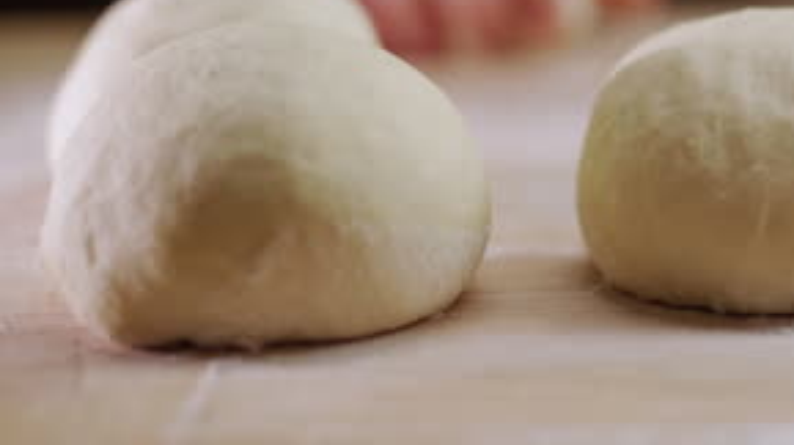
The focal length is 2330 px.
From this photo, how wide is the round dough ball at pixel (x=267, y=193)? A rough figure will do.
Answer:
105 mm
Depth to the round dough ball at pixel (x=267, y=193), please. A rough figure will do.
Answer:
552 mm
